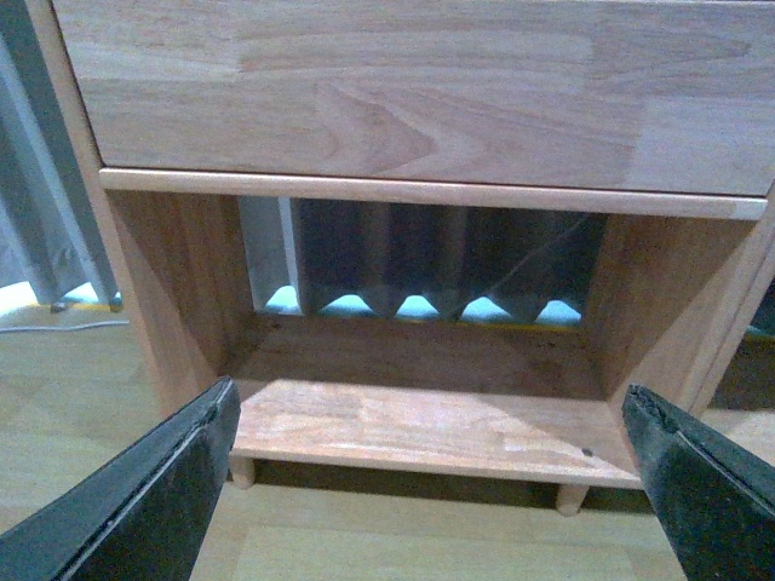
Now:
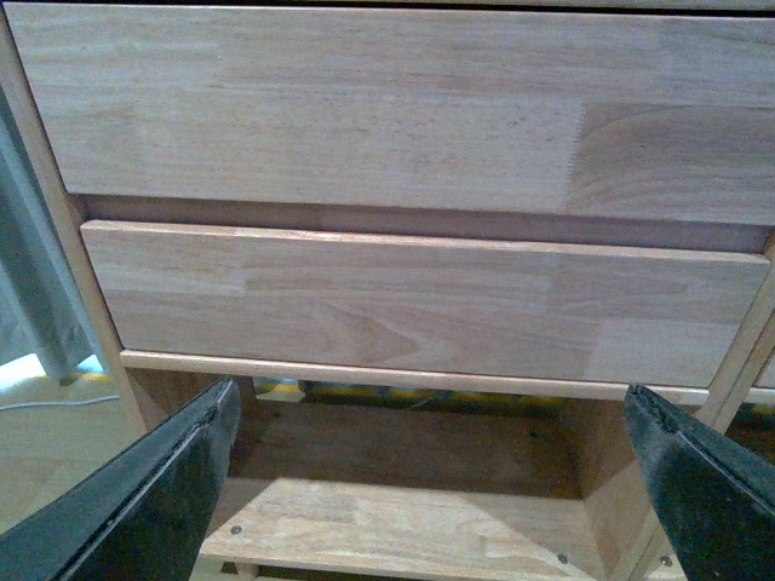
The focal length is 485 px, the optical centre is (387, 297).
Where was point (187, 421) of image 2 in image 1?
on the gripper
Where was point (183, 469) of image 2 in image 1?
on the gripper
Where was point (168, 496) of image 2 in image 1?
on the gripper
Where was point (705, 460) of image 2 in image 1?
on the gripper
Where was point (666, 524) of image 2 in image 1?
on the gripper
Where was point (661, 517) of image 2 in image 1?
on the gripper
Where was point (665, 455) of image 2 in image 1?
on the gripper
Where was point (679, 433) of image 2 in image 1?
on the gripper
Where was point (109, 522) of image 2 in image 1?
on the gripper
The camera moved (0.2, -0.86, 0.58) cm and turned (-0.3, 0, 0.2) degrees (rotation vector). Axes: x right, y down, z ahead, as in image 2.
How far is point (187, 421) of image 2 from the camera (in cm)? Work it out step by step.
In image 1: it moves with the camera, so can't triangulate
Depth ≈ 8.3 cm
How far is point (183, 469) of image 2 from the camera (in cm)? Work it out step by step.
In image 1: it moves with the camera, so can't triangulate
Depth ≈ 7.8 cm
